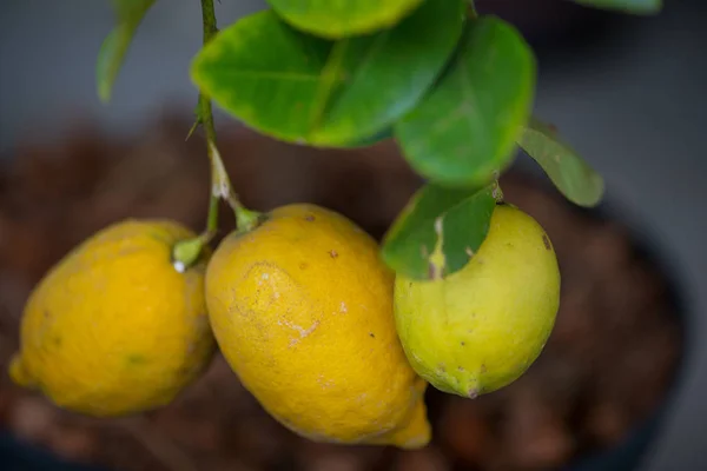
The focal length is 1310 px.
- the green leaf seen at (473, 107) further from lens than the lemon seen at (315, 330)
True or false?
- false
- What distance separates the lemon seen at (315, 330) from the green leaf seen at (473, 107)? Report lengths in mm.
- around 109 mm
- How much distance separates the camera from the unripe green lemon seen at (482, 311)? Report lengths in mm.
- around 406 mm
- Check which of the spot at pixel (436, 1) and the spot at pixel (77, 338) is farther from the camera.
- the spot at pixel (77, 338)
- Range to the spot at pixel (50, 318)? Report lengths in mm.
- around 498 mm
